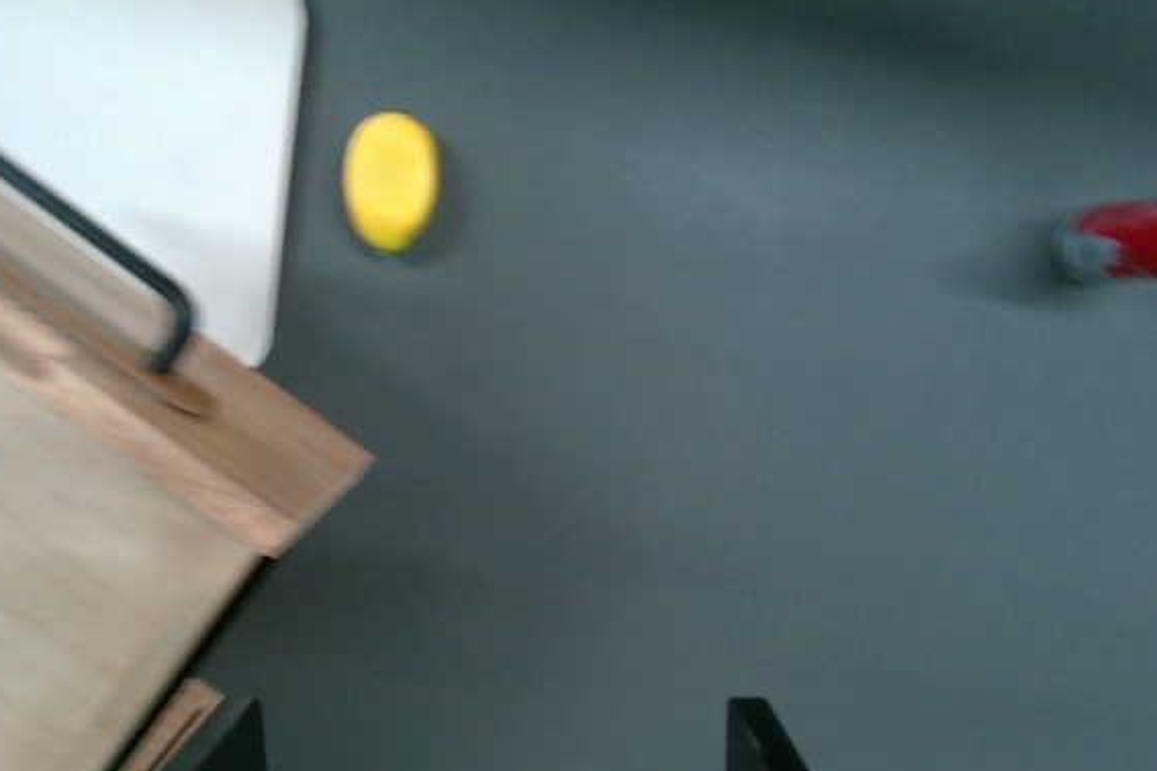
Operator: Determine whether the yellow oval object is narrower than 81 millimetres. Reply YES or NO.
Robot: YES
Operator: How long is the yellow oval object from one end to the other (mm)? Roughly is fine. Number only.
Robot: 84
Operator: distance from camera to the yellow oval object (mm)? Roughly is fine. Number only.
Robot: 487
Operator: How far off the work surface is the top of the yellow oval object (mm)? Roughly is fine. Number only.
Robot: 42
